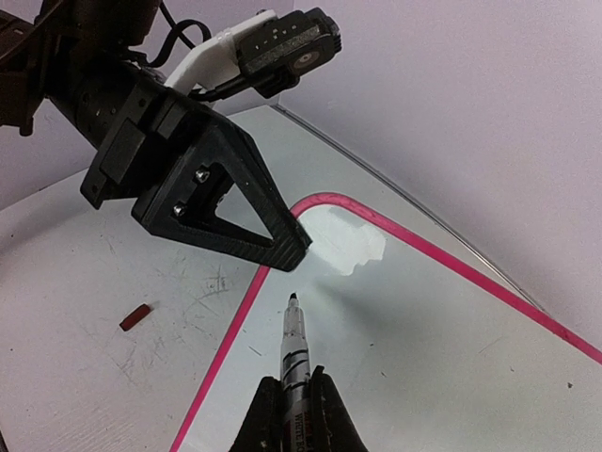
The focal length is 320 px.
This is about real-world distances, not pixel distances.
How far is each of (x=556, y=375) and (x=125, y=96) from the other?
0.276m

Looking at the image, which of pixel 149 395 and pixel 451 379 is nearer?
pixel 451 379

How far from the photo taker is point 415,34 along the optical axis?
1.512 ft

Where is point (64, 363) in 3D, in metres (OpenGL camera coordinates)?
(-0.264, -0.157, -0.287)

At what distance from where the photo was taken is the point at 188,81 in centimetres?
14.7

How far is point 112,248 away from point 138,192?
315 mm

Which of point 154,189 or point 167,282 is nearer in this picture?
point 154,189

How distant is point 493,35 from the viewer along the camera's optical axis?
0.364 meters

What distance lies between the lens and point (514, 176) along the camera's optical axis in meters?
0.441

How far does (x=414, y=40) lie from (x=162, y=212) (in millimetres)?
522

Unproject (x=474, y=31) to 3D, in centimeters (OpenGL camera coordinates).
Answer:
(28.0, 30.1, -38.4)

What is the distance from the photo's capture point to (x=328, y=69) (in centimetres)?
63.9

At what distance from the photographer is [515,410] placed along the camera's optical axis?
0.130 meters

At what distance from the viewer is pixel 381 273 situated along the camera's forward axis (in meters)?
0.152

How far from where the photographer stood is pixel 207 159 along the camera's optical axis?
5.75 inches

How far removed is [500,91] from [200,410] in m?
0.550

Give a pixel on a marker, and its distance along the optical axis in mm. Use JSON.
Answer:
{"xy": [295, 344], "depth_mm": 107}

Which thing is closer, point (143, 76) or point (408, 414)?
point (143, 76)
